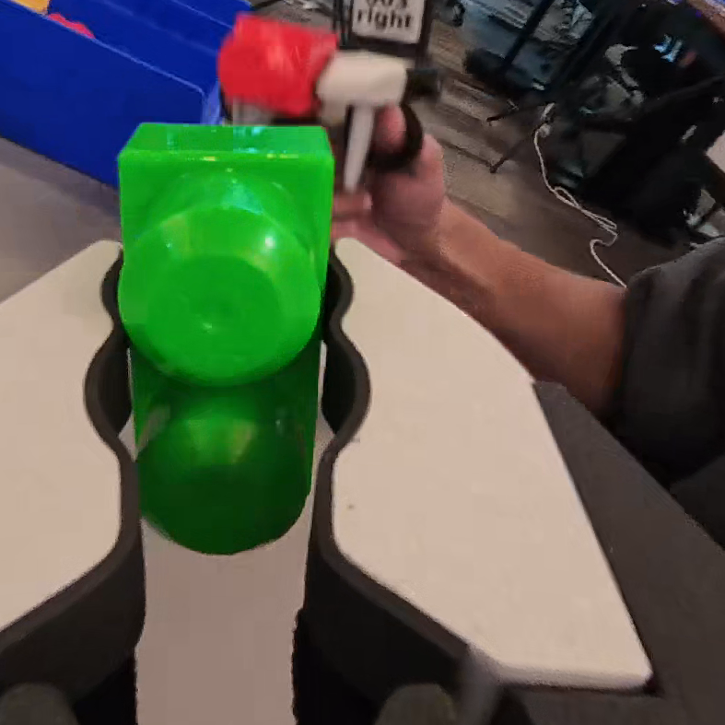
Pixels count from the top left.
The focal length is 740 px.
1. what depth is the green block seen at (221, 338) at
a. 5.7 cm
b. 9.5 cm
b
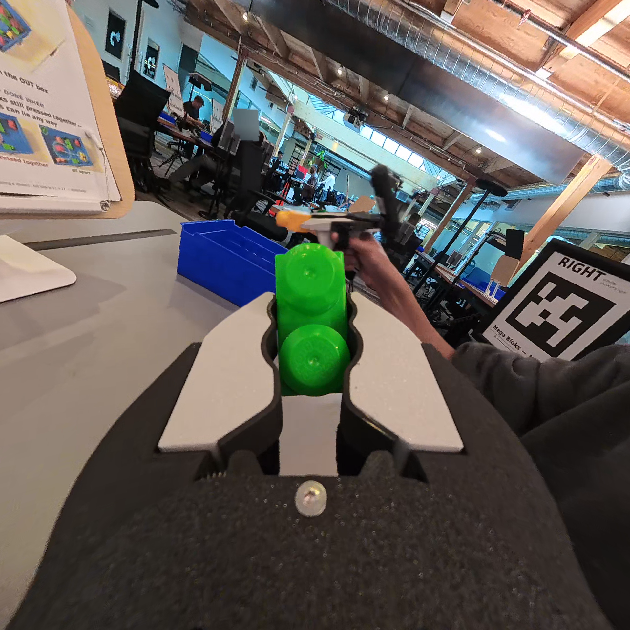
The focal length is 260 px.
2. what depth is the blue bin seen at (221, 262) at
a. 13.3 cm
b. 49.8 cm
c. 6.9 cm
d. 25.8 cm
b
